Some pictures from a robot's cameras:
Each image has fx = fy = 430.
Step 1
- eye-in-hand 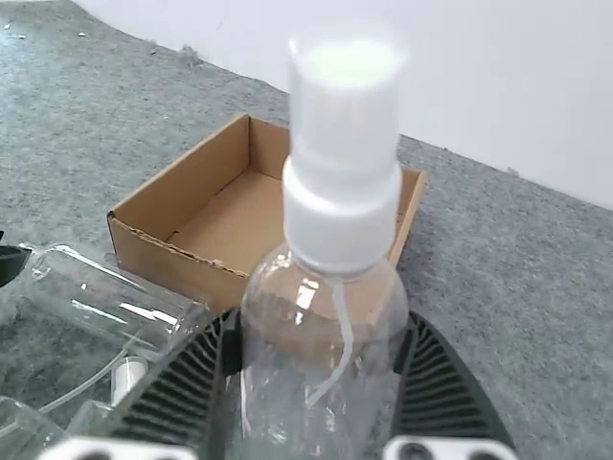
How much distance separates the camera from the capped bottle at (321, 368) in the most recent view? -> 11.0 centimeters, roughly.
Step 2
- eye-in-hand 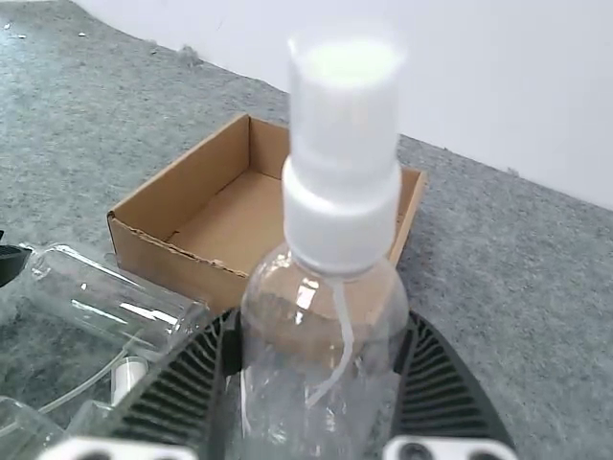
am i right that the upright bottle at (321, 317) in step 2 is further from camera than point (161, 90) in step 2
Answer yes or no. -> No.
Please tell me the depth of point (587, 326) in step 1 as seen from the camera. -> About 29.0 centimeters.
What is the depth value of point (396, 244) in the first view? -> 24.7 centimeters, roughly.
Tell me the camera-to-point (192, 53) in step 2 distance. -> 54.1 centimeters or so.
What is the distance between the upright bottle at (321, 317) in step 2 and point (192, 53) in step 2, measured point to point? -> Around 52.3 centimeters.
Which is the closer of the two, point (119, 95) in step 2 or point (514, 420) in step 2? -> Point (514, 420) in step 2 is the nearer one.
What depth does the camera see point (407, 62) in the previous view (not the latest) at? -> 42.8 centimeters, roughly.
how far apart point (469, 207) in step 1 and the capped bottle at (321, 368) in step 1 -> I get 30.6 centimeters.
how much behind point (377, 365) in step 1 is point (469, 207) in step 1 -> Around 26.7 centimeters, I think.
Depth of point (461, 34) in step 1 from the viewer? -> Estimated at 39.1 centimeters.
